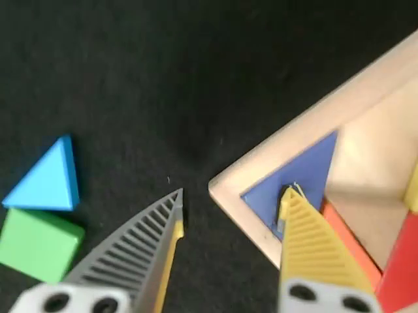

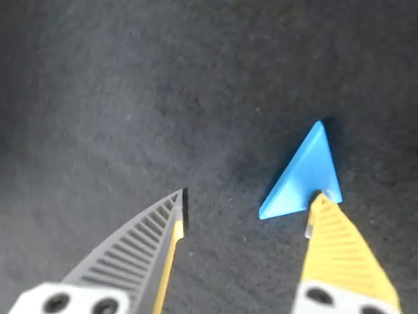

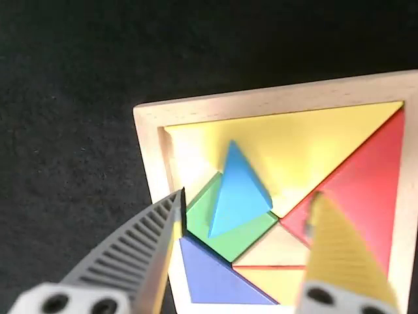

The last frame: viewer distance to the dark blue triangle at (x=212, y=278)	0.16 m.
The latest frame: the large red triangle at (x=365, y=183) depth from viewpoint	0.13 m.
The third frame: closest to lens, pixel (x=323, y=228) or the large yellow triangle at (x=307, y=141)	Pixel (x=323, y=228).
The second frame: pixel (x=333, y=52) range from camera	0.10 m.
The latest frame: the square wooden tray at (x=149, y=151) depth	0.14 m.
